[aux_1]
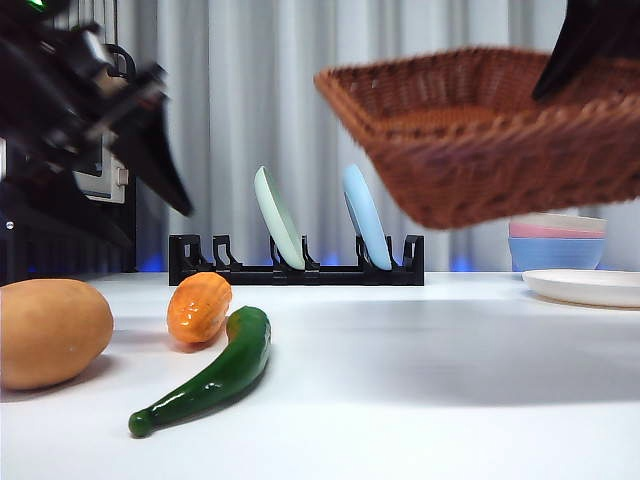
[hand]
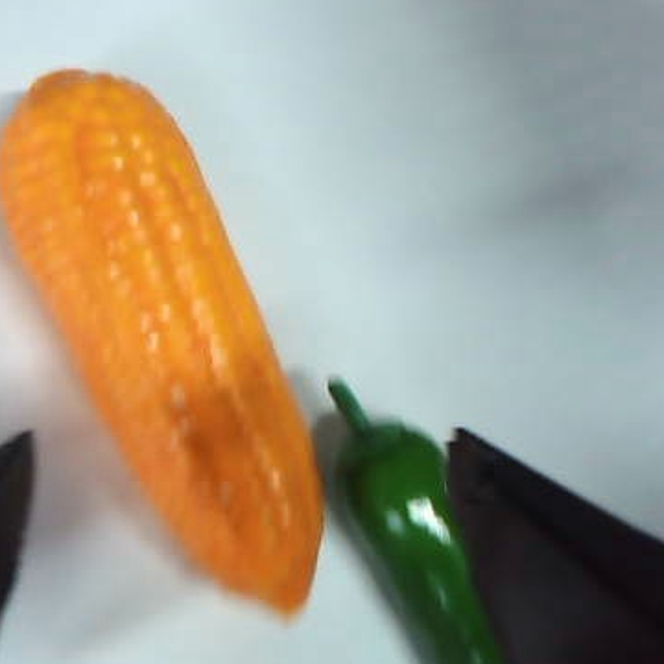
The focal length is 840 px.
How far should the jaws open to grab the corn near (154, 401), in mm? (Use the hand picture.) 46 mm
